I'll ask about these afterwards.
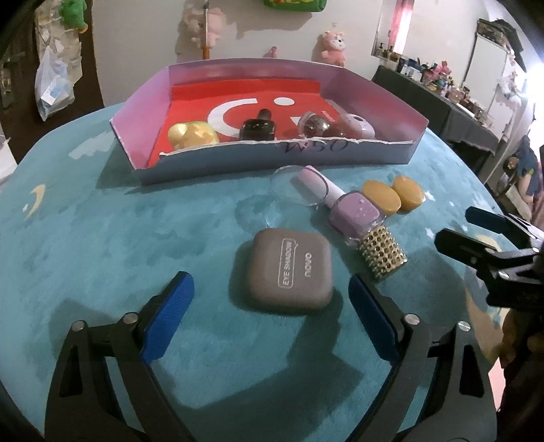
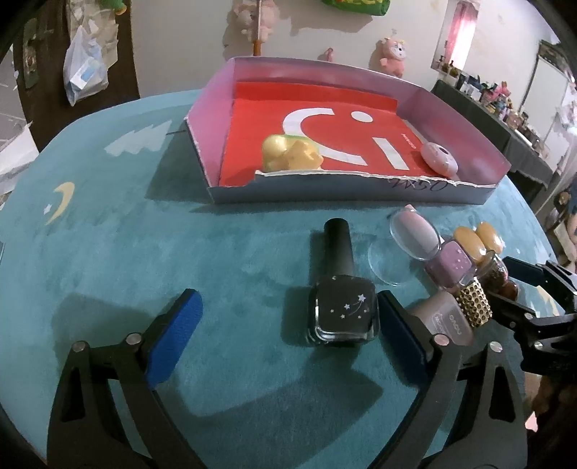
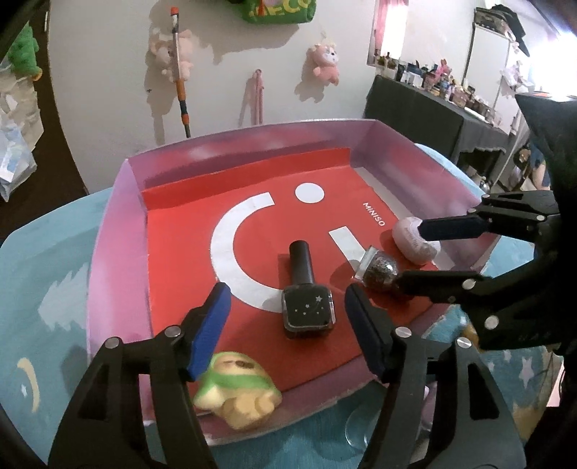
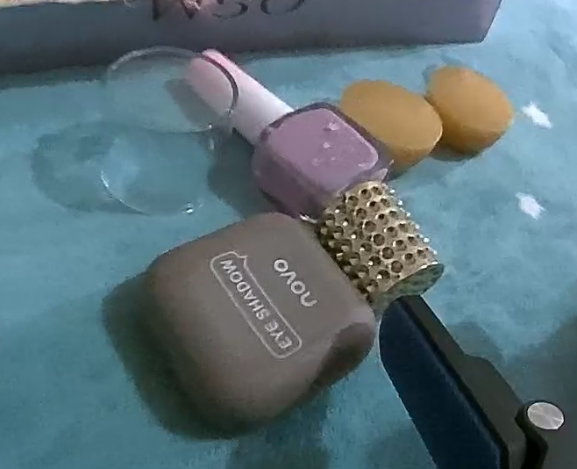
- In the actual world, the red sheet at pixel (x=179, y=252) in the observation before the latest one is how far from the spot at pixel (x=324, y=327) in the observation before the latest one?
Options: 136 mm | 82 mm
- 136 mm
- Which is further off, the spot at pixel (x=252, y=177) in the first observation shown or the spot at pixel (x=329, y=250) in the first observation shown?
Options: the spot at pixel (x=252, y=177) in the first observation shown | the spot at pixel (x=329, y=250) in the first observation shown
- the spot at pixel (x=252, y=177) in the first observation shown
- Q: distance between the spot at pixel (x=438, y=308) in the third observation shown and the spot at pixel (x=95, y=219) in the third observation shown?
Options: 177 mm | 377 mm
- 377 mm
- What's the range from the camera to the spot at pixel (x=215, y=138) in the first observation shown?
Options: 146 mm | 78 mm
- 146 mm
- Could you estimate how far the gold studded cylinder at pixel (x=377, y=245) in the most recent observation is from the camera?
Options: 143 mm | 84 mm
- 143 mm
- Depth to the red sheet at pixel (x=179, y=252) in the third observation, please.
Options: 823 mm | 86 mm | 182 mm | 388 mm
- 182 mm
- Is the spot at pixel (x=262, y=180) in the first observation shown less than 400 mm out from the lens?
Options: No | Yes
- Yes
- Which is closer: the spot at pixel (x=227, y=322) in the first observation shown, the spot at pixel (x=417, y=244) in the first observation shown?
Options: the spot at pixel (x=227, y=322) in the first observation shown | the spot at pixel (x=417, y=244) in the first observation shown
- the spot at pixel (x=227, y=322) in the first observation shown
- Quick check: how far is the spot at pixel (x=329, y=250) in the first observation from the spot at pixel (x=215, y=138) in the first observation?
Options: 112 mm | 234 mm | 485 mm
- 112 mm
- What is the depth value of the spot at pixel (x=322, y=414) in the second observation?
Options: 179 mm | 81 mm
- 81 mm
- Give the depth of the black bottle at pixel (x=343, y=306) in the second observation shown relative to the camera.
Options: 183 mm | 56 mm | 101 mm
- 101 mm
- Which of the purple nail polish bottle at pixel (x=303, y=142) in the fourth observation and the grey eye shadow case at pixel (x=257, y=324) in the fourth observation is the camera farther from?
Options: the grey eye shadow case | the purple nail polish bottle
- the purple nail polish bottle
